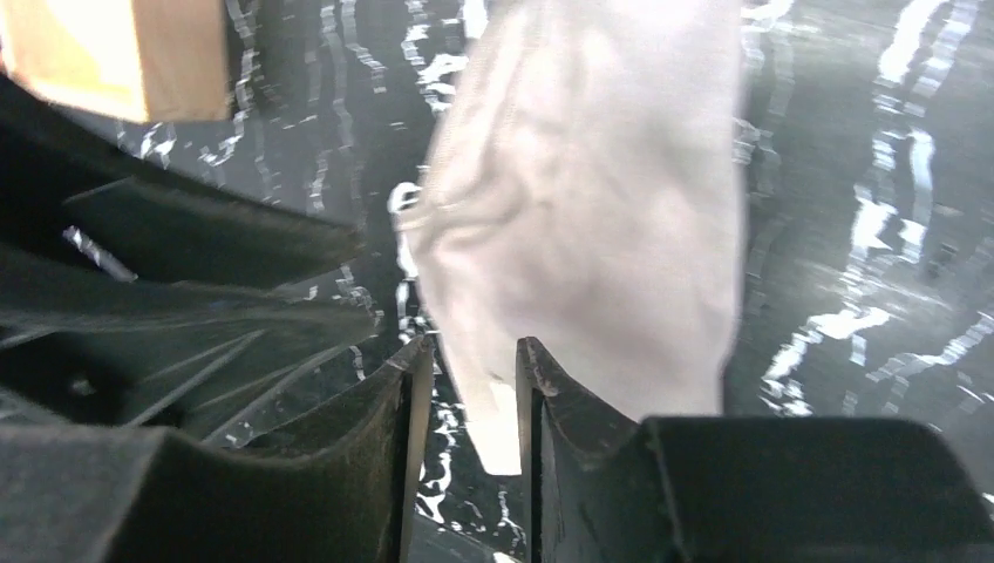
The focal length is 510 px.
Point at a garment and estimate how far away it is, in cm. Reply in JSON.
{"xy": [571, 228], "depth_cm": 22.5}
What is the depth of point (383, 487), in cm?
8.0
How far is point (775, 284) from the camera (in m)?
0.20
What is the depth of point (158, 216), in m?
0.16
